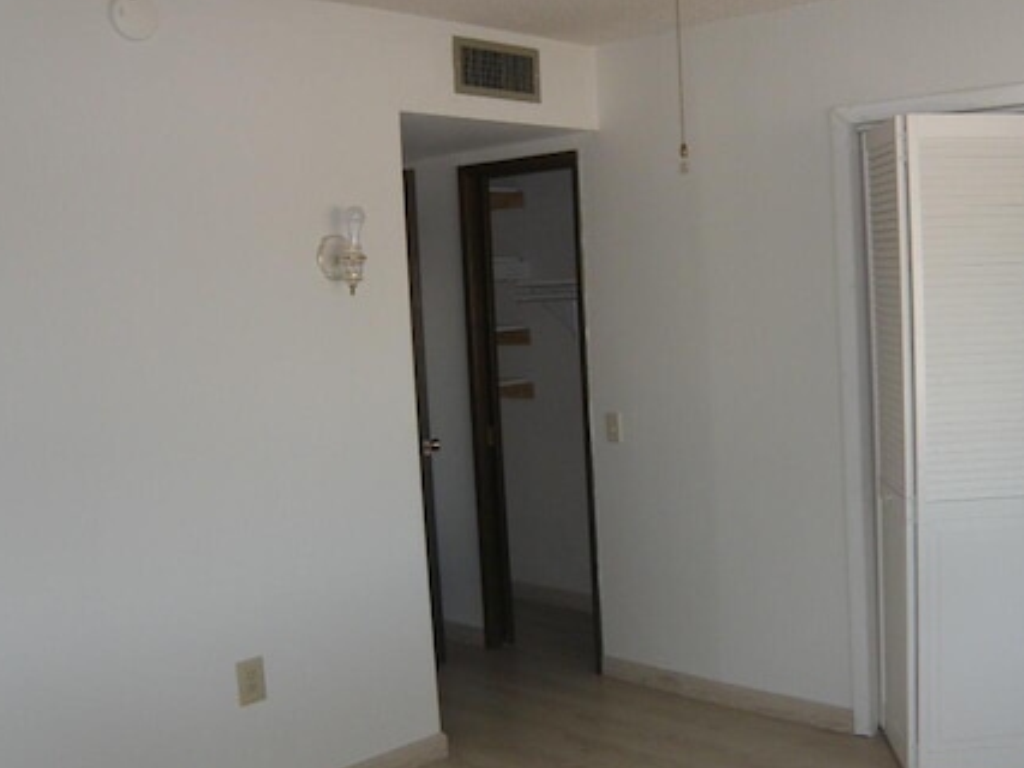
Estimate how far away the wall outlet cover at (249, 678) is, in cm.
342.9
